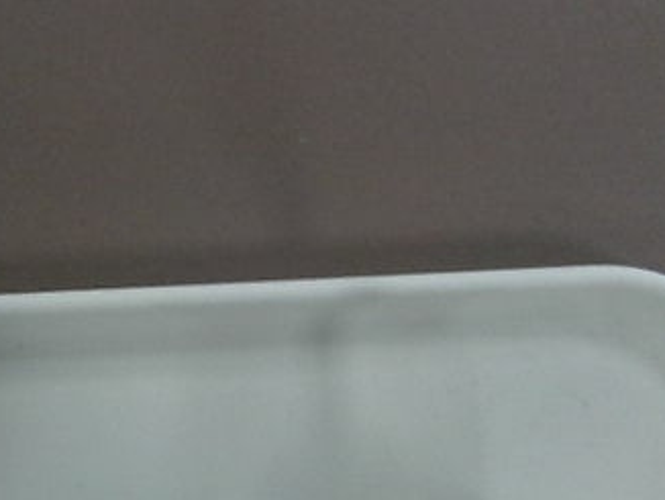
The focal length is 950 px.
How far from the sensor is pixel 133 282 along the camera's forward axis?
0.172 m

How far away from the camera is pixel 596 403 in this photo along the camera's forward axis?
0.176 meters

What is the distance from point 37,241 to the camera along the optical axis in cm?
17.2

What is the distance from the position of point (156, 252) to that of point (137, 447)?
3.6cm

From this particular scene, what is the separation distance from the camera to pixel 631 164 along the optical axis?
0.602 ft

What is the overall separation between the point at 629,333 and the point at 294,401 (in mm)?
62

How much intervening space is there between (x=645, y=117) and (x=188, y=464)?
10.7 cm

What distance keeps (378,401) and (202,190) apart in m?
0.050

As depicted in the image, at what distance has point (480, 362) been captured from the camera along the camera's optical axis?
0.174 m

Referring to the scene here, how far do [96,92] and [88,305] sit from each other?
40mm

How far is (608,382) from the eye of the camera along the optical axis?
0.176m

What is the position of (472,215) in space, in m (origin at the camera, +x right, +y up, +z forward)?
(0.026, 0.006, 0.180)

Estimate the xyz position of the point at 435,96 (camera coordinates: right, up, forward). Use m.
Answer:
(0.019, 0.029, 0.181)

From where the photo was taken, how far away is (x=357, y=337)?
6.79 inches

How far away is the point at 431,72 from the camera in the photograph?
0.182 m

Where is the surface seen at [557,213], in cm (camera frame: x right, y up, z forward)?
(4.2, 0.7, 18.1)

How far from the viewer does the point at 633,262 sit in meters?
0.182
